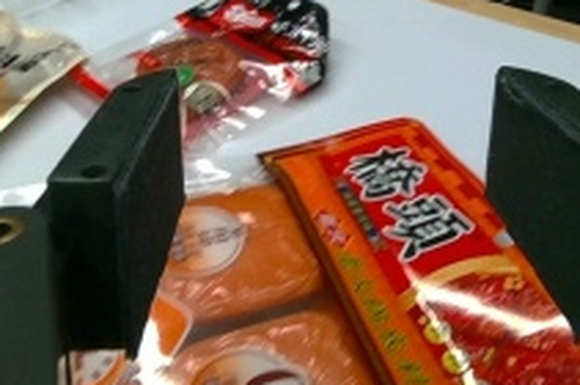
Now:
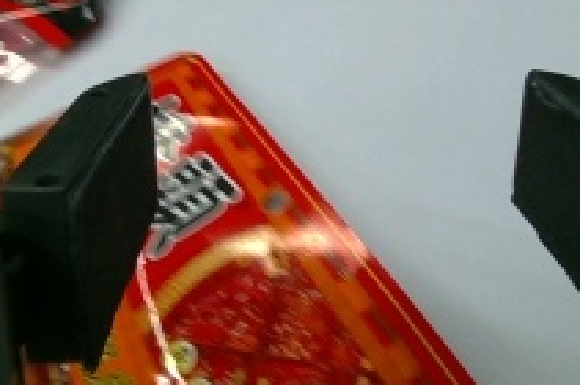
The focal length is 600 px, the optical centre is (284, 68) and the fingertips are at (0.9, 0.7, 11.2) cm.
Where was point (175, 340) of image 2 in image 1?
[433, 320]
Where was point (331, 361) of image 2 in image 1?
[567, 354]
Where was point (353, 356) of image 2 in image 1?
out of view
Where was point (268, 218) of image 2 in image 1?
[500, 249]
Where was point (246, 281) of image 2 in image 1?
[486, 289]
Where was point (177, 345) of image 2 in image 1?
[435, 323]
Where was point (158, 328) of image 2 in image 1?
[419, 309]
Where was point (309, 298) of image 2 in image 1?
[545, 309]
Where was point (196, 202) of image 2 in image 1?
[435, 227]
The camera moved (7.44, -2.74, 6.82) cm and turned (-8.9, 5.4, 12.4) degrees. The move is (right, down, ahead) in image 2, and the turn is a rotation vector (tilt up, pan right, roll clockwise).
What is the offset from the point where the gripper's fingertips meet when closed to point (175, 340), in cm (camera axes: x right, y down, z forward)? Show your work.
Same point in image 1: (433, 320)
Lens distortion: small
With the camera's turn undone = (433, 320) rotated by (8.9, -5.4, -12.4) degrees = (406, 184)
Parallax in x = 406 - 175 = 231 px
Pixels from centre = 406 - 284 = 122 px
Depth = (focal length * move right - pixels from centre * move ahead) / parallax = (600 * 7.44 - 122 * 6.82) / 231 = (4464 - 832.04) / 231 = 3631.96 / 231 = 15.7 cm
Right of the camera = (x - centre x) * depth / focal length = (175 - 284) * 15.7 / 600 = -2.9 cm
Down from the camera = (y - centre y) * depth / focal length = (340 - 68) * 15.7 / 600 = 7.1 cm
Offset = (right, down, depth) - fingertips = (-2.9, 7.1, 15.7) - (0.9, 0.7, 11.2) = (-3.8, 6.4, 4.5) cm
Is that point where the fingertips would close? no
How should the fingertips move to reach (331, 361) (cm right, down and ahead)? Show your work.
Same point in image 1: (567, 354)
Lens distortion: small
With the camera's turn undone = (567, 354) rotated by (8.9, -5.4, -12.4) degrees = (529, 184)
Parallax in x = 529 - 331 = 198 px
Pixels from centre = 529 - 284 = 245 px
Depth = (focal length * move right - pixels from centre * move ahead) / parallax = (600 * 7.44 - 245 * 6.82) / 198 = (4464 - 1670.9) / 198 = 2793.1 / 198 = 14.1 cm
Right of the camera = (x - centre x) * depth / focal length = (331 - 284) * 14.1 / 600 = 1.1 cm
Down from the camera = (y - centre y) * depth / focal length = (361 - 68) * 14.1 / 600 = 6.9 cm
Offset = (right, down, depth) - fingertips = (1.1, 6.9, 14.1) - (0.9, 0.7, 11.2) = (0.2, 6.2, 2.9) cm
Is that point where the fingertips would close? no
